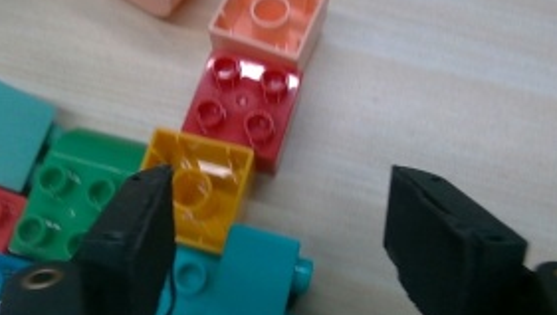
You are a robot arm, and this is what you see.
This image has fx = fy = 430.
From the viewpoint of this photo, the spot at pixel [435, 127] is 16 cm away.
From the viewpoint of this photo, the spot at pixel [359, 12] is 17 cm away.
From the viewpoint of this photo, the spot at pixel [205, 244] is 12 cm away.
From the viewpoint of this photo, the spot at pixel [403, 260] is 9 cm away.
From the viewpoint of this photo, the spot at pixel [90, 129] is 15 cm away.
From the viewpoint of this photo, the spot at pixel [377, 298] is 14 cm away.
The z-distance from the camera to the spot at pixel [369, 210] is 15 cm.
